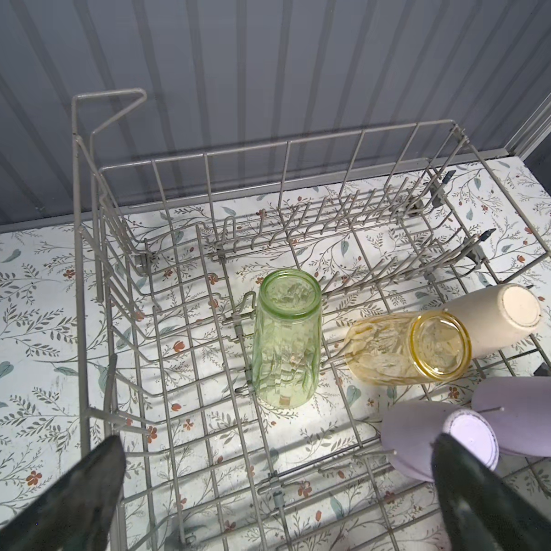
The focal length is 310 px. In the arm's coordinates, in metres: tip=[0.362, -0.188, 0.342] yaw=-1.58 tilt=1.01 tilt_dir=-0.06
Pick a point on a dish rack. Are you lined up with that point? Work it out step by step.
Dish rack: pixel (214, 485)
Spot straight below the gripper: (253, 469)
Gap right in the picture ≈ -0.045 m
Gap up in the picture ≈ -0.014 m
Picture right, in the arm's axes = (cos(yaw), sin(yaw)) = (cos(-1.58), sin(-1.58)) = (-0.009, -1.000)
Picture up, in the arm's axes = (-sin(yaw), cos(yaw)) = (1.000, -0.009)
Move = gap right × picture right + gap up × picture up = -0.045 × (-0.009, -1.000) + (-0.014) × (1.000, -0.009) = (-0.014, 0.045) m
Goal = tip + move = (0.362, -0.188) + (-0.014, 0.045) = (0.348, -0.143) m
Distance to move = √((-0.014)² + 0.045²) = 0.047 m
Lined up (within 0.02 m)? 0.047 ≥ 0.02, so no
